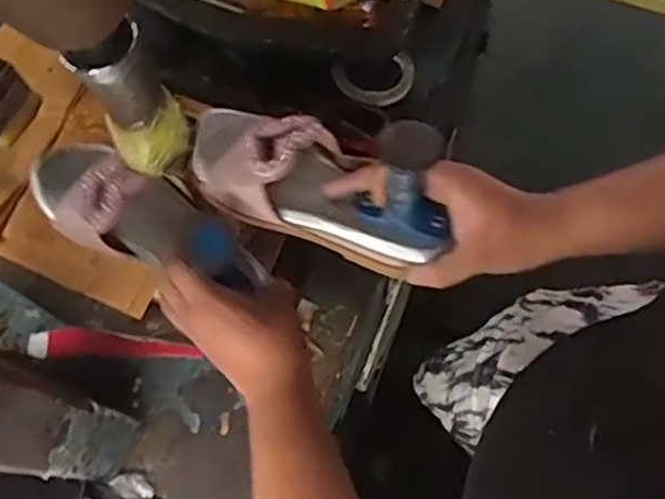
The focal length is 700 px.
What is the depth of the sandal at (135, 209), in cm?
60.6
